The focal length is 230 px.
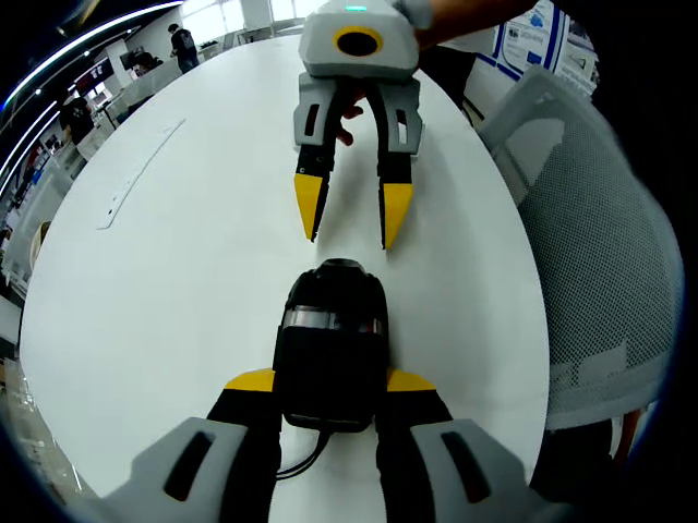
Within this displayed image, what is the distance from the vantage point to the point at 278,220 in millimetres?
205

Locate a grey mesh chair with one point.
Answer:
[590,251]

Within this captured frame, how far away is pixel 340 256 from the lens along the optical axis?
7.39 inches

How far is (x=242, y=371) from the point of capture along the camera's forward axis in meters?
0.148

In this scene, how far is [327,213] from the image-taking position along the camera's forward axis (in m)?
0.208

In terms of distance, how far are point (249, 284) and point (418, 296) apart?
13.5cm

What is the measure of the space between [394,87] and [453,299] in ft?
0.556

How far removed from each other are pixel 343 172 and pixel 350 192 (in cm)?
3.1

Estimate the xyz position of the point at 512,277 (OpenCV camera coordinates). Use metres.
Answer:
(0.167, 0.011, 0.175)

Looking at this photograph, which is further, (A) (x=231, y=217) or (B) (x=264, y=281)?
(A) (x=231, y=217)

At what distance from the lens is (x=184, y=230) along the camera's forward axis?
206 mm

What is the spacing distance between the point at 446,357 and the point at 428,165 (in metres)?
0.210

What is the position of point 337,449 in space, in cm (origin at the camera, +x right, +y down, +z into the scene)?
(0.0, 12.7, 12.2)

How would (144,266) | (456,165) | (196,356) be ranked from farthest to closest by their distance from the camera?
(456,165) → (144,266) → (196,356)

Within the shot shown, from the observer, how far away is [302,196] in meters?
0.160

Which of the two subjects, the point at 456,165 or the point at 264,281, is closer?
the point at 264,281

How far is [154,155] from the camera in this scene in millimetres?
295

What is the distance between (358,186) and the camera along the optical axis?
0.222 m
